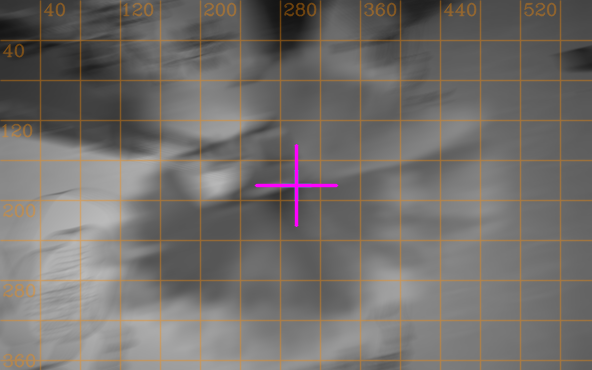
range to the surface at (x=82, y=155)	11.1 in
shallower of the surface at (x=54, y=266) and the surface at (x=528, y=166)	The surface at (x=54, y=266)
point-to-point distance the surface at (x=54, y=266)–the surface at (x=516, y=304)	25.2 in
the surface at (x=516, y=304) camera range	11.9 in
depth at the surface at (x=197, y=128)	13.6 in
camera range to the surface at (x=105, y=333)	11.6 in
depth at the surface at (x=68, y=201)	10.9 in
